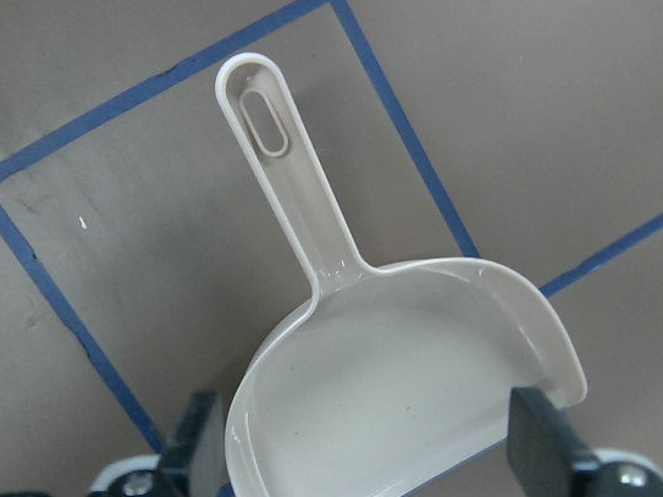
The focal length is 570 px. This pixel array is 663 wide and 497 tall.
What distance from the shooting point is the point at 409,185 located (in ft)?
1.205

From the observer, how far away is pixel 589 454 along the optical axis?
111 mm

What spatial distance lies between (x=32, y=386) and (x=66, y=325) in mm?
43

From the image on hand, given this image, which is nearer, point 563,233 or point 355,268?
point 355,268

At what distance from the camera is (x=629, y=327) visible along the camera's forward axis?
402 mm

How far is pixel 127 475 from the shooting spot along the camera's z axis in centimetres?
9.9

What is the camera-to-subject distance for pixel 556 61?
0.374m

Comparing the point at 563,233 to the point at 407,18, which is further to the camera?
the point at 563,233

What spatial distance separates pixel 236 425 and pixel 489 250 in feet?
0.653

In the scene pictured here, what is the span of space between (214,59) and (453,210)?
176mm

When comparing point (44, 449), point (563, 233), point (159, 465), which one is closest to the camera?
point (159, 465)

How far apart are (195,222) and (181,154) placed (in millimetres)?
42

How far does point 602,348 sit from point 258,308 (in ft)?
0.793

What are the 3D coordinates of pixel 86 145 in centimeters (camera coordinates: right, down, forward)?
(-14.4, -6.0, 33.4)

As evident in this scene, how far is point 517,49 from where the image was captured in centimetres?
37.0

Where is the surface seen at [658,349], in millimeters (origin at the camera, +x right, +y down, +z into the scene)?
(233, 72, 407)

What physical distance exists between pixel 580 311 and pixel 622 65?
167 mm

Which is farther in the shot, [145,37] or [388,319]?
[388,319]

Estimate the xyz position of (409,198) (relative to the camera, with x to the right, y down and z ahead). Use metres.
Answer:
(0.050, -0.032, 0.368)

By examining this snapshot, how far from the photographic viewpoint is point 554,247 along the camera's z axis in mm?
387

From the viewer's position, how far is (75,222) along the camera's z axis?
33.7cm

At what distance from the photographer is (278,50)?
34.6 centimetres

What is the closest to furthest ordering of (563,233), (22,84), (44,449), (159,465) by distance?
1. (159,465)
2. (22,84)
3. (44,449)
4. (563,233)
